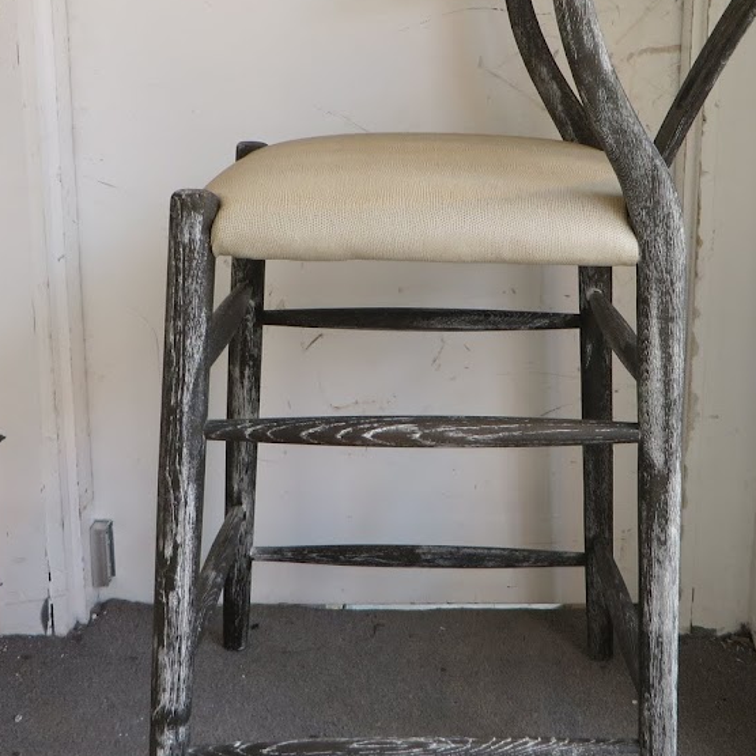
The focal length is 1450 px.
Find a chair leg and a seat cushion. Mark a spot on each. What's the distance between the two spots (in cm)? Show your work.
Chair leg: pixel (181, 526), depth ≈ 133.5 cm
Seat cushion: pixel (422, 203), depth ≈ 127.6 cm
Offset across the image ≈ 36.9 cm
Depth offset = 133.5 − 127.6 = 5.9 cm
Total distance = √(offset across the image² + depth offset²) = √(36.9² + 5.9²) = 37.4 cm
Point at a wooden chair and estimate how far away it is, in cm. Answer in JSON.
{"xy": [462, 220], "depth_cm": 126.9}
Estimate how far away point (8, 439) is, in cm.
182.3
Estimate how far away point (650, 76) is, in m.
1.786
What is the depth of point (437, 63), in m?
1.784
